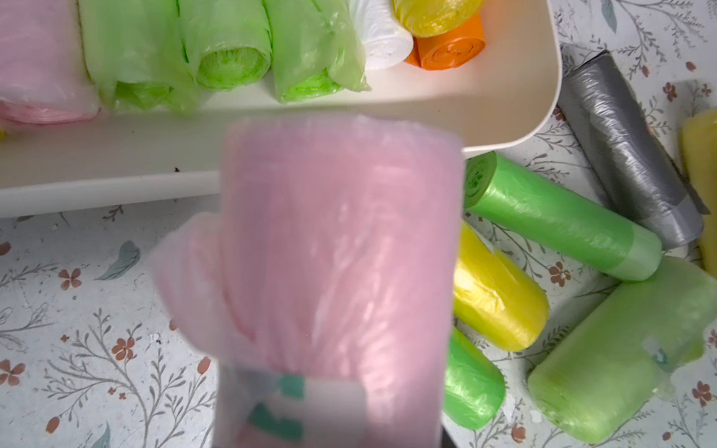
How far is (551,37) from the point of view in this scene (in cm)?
19.7

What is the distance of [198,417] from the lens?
19.7cm

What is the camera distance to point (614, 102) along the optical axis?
260 millimetres

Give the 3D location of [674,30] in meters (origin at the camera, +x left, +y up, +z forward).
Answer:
(-0.301, 0.175, 0.344)

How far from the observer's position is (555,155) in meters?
0.289

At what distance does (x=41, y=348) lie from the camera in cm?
17.6

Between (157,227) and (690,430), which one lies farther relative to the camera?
(690,430)

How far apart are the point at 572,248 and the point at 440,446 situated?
22.2cm

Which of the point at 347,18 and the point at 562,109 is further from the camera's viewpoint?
the point at 562,109

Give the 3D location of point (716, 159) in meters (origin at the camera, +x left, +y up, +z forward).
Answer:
(-0.291, 0.050, 0.299)

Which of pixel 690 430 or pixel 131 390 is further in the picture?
pixel 690 430

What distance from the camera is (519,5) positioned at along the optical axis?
0.211 m

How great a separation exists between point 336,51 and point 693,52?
0.377 m

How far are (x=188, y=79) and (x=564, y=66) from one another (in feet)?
0.989

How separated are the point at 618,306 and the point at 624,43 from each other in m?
0.229

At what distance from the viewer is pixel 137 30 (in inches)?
6.23

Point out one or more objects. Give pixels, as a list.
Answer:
- pink roll [338,267]
- box [112,173]

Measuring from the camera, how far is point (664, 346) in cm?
23.8
